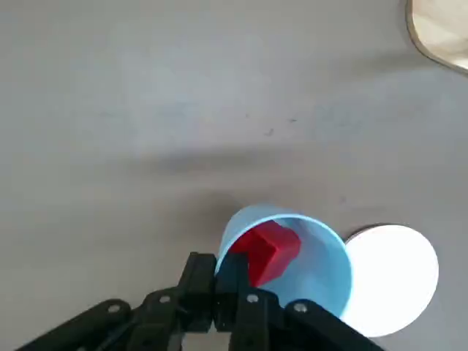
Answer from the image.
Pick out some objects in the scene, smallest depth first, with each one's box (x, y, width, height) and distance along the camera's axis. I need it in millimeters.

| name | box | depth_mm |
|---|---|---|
| wooden board | [407, 0, 61, 73] | 370 |
| white round lid | [341, 225, 98, 112] | 428 |

